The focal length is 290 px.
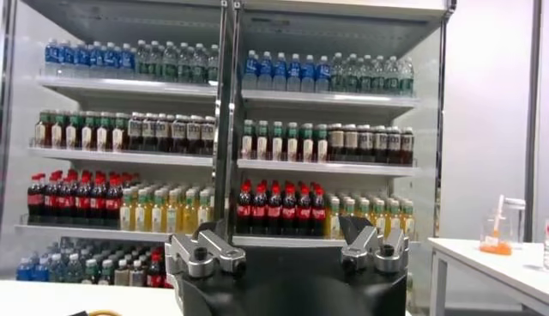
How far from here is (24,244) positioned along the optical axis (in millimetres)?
1373

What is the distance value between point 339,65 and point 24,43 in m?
1.510

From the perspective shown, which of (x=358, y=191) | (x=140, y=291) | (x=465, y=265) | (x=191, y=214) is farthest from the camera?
(x=358, y=191)

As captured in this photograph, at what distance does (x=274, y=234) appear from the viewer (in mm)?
1328

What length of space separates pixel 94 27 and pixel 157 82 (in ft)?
1.730

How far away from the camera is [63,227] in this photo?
4.194 feet

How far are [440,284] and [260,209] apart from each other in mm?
805

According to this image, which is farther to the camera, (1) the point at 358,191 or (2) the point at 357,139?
(1) the point at 358,191

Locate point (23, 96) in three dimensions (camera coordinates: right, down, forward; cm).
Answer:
(-118.9, -30.3, 132.0)

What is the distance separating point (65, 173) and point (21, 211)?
324 millimetres

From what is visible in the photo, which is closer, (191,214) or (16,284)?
(16,284)

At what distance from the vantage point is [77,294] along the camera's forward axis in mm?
556

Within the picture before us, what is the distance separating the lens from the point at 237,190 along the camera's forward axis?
1.346m

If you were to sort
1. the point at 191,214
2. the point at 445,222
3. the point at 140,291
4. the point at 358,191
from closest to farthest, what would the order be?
the point at 140,291
the point at 191,214
the point at 358,191
the point at 445,222

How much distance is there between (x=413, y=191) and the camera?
1404mm

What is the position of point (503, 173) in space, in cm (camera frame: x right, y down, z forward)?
(154.2, 7.8, 192.9)

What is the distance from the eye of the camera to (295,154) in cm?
137.7

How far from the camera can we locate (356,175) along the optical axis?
5.501 ft

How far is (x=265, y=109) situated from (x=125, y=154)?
29.43 inches

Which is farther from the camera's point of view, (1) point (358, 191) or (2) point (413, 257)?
(1) point (358, 191)

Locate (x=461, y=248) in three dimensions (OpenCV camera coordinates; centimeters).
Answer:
(68.5, 32.5, 105.5)

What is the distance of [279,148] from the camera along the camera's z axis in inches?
54.12

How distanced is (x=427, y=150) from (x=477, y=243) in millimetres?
435
